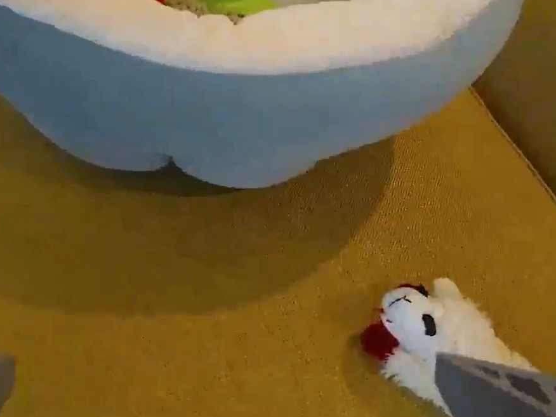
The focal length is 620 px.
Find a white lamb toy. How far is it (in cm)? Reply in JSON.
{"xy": [420, 323], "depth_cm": 40.6}
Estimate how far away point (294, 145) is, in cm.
39.7
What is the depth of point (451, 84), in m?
0.397
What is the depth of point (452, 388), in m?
0.103
